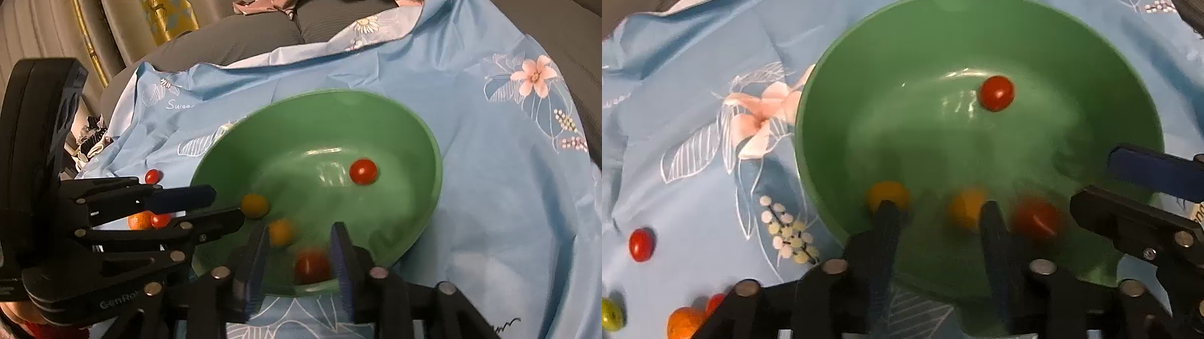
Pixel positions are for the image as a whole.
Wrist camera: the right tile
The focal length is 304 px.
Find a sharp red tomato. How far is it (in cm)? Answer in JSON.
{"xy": [996, 93], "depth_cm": 23.1}
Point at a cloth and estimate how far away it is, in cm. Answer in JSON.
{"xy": [698, 90], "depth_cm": 26.7}
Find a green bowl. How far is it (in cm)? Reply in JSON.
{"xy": [1043, 40], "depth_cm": 22.0}
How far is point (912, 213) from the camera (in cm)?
19.0
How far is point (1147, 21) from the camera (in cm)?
35.1
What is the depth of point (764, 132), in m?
0.188
